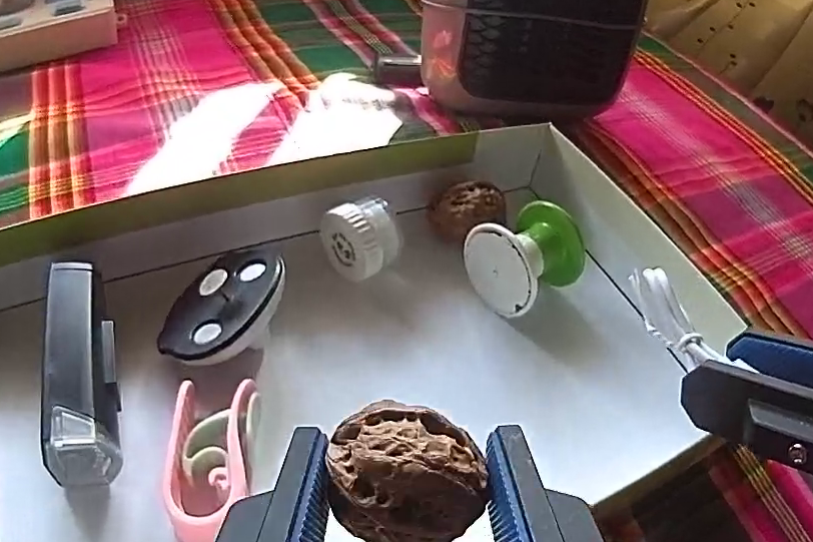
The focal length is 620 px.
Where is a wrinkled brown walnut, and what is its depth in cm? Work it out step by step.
Location: (466, 205)
Edge pixels: (431, 226), (504, 191)
Apparent size = √((504 - 431)² + (226 - 191)²) = 81 px
Real size ≈ 3.1 cm
Depth = focal length × real size / apparent size = 620 × 3.1 / 81 = 23.7 cm
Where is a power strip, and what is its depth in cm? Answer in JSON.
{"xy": [42, 37], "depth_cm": 30.4}
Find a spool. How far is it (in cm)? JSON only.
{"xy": [521, 258], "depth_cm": 20.2}
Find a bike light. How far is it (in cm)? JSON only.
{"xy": [77, 379], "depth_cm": 14.8}
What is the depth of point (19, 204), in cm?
22.7
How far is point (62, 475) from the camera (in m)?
0.142
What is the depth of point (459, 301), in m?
0.224
